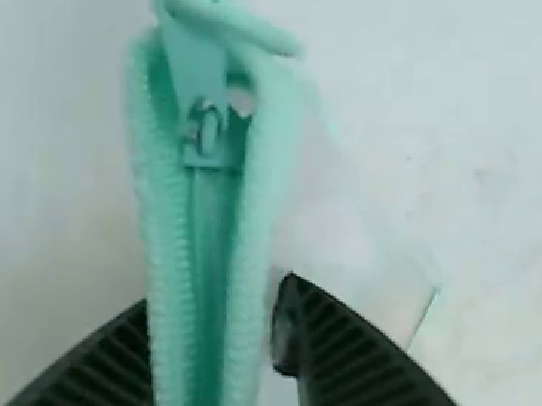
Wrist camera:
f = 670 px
Which is nearest the camera out of point 392,400 and point 88,230? -> point 392,400
how far is it point 76,22 to point 392,400 -> roughly 10 inches
does point 76,22 sit further than 6 inches away from the lens
Return a boolean. -> true
So how far away from us is point 149,319 in this picture? -> roughly 5 inches
Could you estimate how far point 468,8 is from the camera? -> roughly 11 inches
How far away from the viewer does point 401,274 sit? -> roughly 11 inches
Give me the depth of point 137,18. -> roughly 12 inches
